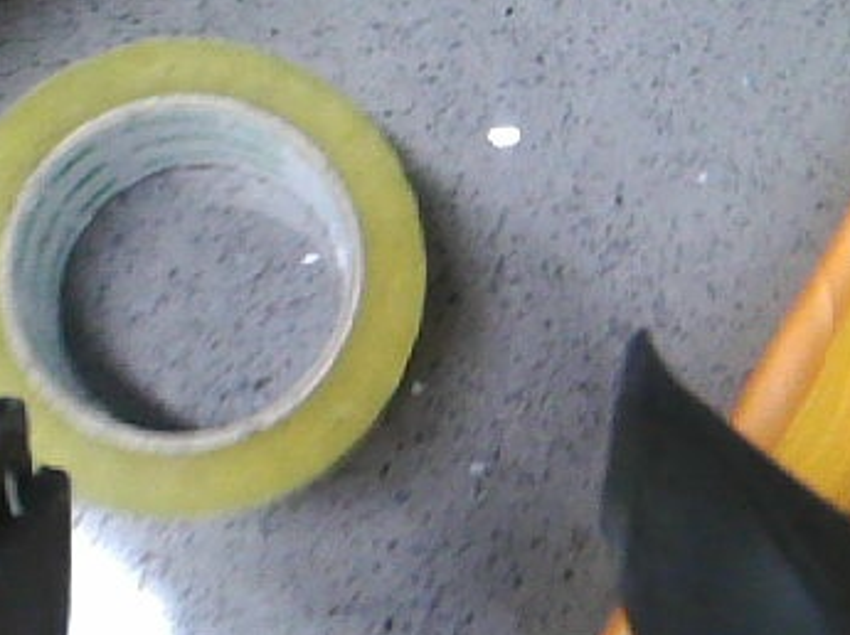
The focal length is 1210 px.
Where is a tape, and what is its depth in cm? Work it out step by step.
Location: (141, 111)
Opposite edges: (13, 106), (359, 439)
Size in pixels = sqrt((359 - 13)^2 + (439 - 106)^2) = 480 px
Physical size ≈ 11.0 cm
Depth = focal length * physical size / size in pixels = 1210 * 11.0 / 480 = 27.7 cm
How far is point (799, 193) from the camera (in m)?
0.321
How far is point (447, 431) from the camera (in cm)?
30.6
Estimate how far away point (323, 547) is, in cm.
29.8
